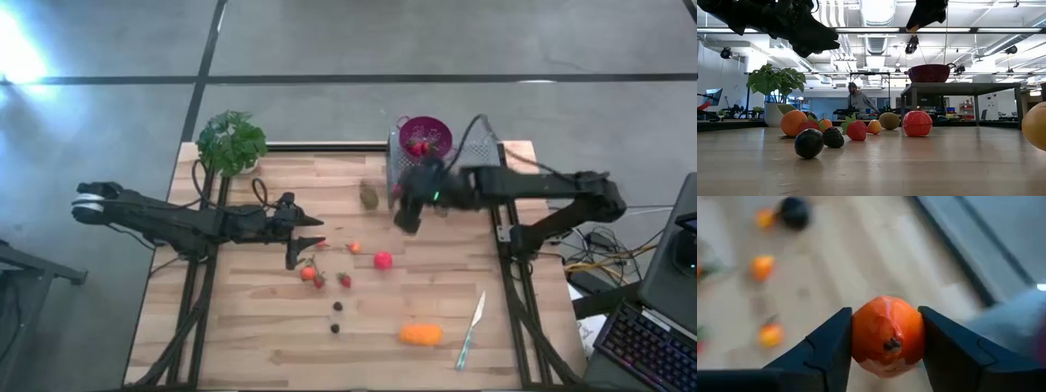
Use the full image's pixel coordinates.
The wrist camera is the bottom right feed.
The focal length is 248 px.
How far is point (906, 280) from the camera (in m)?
0.430
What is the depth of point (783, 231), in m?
0.433
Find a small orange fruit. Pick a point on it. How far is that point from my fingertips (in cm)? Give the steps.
Where the fingertips would meet: at (890, 319), depth ≈ 10.9 cm
Small orange fruit: at (887, 335), depth ≈ 8.5 cm
Forward = object depth - fingertip depth = 8.5 - 10.9 = -2.4 cm
Right of the fingertips ≈ -0.3 cm
Down from the fingertips ≈ 0.1 cm
Distance = √(forward² + right² + down²) = √((-2.4)² + (-0.3)² + 0.1²) = 2.4 cm
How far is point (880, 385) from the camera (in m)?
0.343
